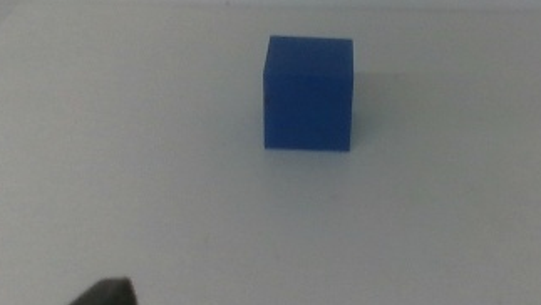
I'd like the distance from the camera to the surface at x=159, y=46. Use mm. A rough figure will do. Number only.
566

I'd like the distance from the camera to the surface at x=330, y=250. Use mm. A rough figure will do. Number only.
370

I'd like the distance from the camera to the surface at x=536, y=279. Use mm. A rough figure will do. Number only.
349

